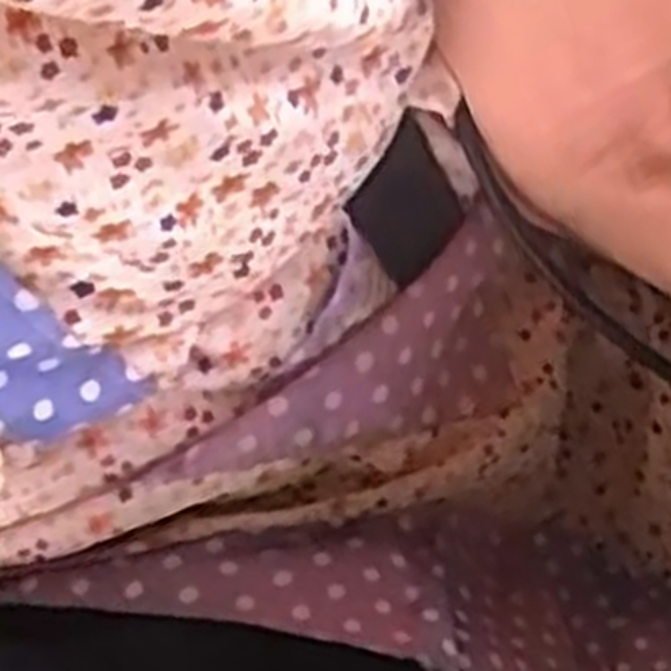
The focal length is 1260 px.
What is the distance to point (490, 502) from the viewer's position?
402 mm

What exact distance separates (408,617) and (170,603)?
2.49 inches

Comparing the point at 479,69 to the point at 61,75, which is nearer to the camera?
the point at 61,75

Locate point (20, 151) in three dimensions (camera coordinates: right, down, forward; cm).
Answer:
(-5.3, -3.0, 23.5)

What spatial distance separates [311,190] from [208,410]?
70 mm

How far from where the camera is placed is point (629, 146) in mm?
339

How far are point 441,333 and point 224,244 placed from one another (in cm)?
9.6

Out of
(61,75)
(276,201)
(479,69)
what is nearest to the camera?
(61,75)

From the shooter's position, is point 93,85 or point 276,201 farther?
point 276,201

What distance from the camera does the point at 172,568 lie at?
335 mm

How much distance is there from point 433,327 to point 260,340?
52 mm

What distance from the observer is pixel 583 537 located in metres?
0.43

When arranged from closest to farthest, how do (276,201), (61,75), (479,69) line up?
(61,75) < (276,201) < (479,69)

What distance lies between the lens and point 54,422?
0.29 meters

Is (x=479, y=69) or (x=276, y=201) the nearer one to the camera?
(x=276, y=201)

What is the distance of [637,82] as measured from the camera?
12.83 inches

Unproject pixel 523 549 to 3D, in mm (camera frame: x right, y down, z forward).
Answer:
(64, 73, 429)

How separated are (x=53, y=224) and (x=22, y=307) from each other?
0.03 meters

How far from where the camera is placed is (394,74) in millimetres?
298

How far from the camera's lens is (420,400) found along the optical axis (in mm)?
350

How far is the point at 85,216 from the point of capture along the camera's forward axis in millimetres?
249

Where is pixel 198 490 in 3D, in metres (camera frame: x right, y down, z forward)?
(-0.034, 0.040, 0.327)

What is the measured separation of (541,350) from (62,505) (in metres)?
0.14
